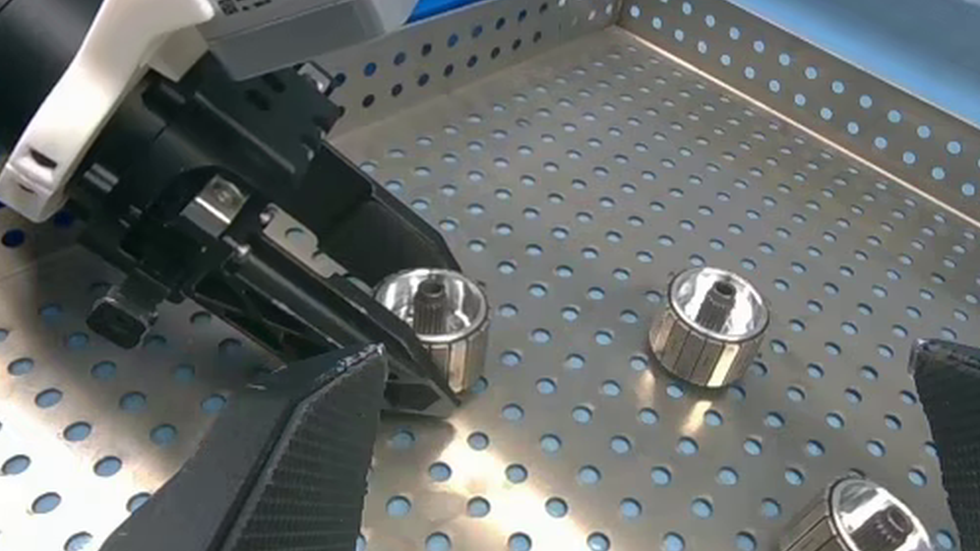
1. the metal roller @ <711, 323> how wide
around 3.4 centimetres
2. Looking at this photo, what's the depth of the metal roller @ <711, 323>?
around 25.2 centimetres
